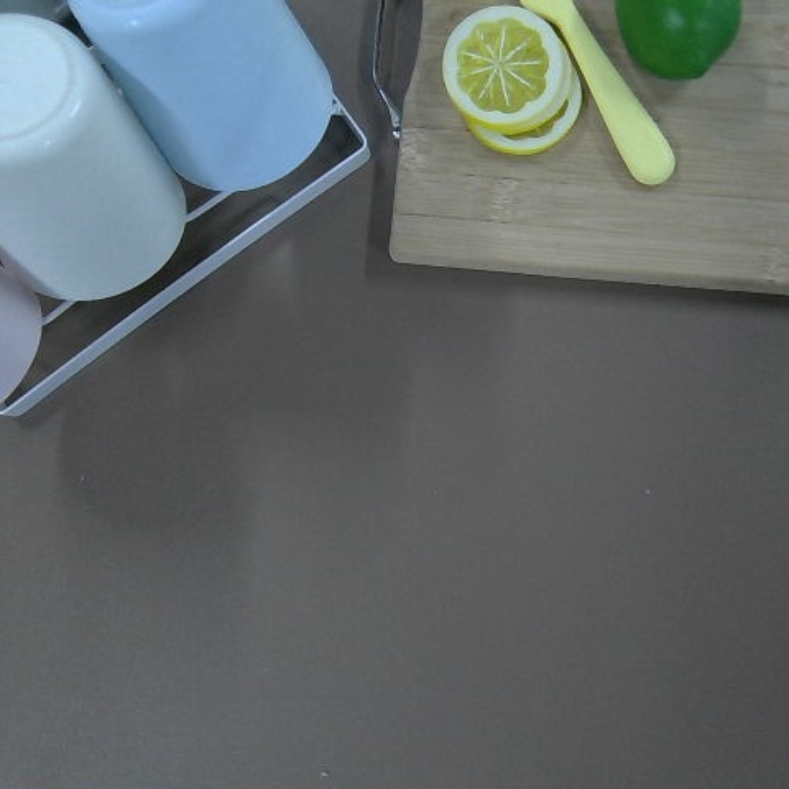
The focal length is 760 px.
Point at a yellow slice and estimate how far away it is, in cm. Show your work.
Pixel: (507, 61)
Endpoints: (454, 104), (557, 35)
Apparent size = sqrt((557 - 454)^2 + (104 - 35)^2) = 124 px
Real size: about 5.9 cm
Depth = focal length * real size / apparent size = 760 * 5.9 / 124 = 36.2 cm
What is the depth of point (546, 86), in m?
0.359
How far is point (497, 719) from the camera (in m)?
0.363
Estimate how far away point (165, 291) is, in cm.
38.0
